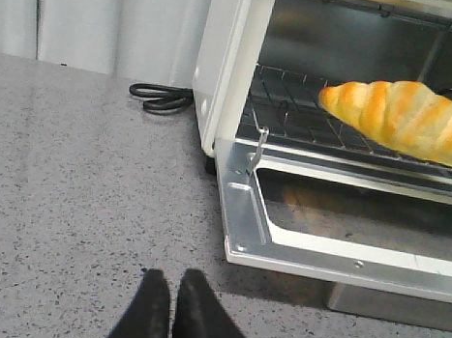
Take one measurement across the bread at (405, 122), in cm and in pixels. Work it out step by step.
Actual size ≈ 5.9 cm
Endpoints: (396, 151), (419, 82)
Apparent size = √((419 - 396)² + (151 - 82)²) = 73 px
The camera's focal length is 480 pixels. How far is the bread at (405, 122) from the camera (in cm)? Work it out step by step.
Depth = focal length × actual size / apparent size = 480 × 5.9 / 73 = 38.8 cm
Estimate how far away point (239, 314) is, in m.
0.29
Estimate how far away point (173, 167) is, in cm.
45.4
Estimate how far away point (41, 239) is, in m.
0.32
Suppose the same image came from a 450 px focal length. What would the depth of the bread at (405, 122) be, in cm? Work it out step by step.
Depth = focal length × actual size / apparent size = 450 × 5.9 / 73 = 36.4 cm
